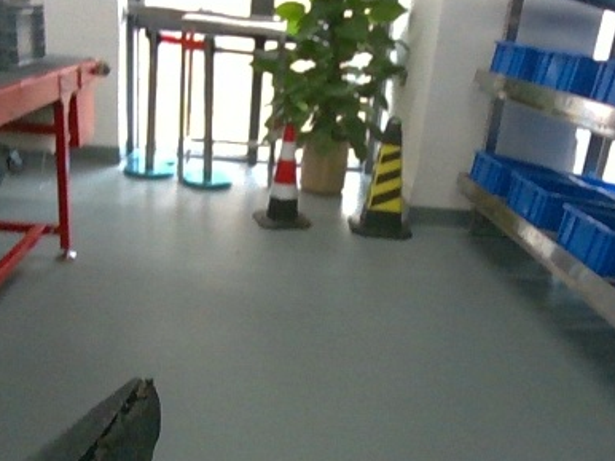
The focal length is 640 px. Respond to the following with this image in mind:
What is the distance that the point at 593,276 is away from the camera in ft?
7.363

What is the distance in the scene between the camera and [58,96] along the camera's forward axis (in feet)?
8.583

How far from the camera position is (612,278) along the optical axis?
2.213m

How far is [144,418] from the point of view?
94 millimetres
